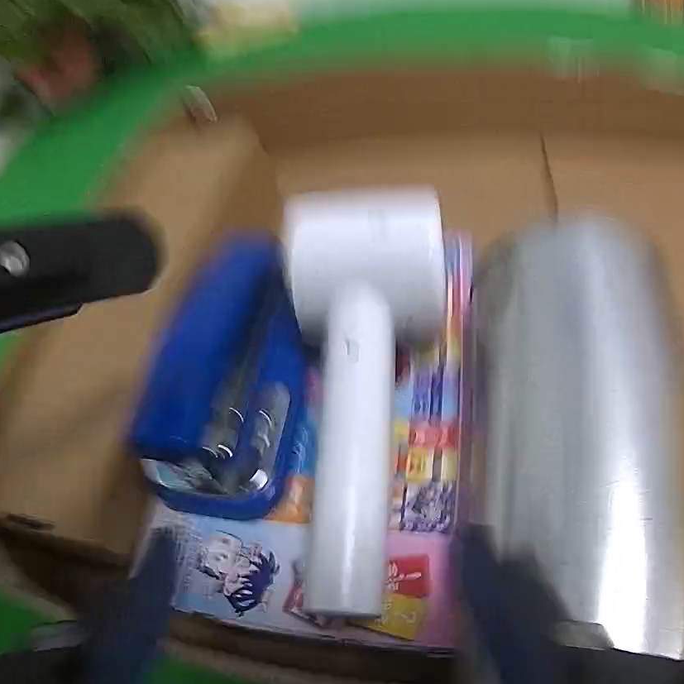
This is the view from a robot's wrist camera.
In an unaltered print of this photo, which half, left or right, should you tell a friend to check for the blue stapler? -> left
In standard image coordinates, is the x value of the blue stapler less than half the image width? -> yes
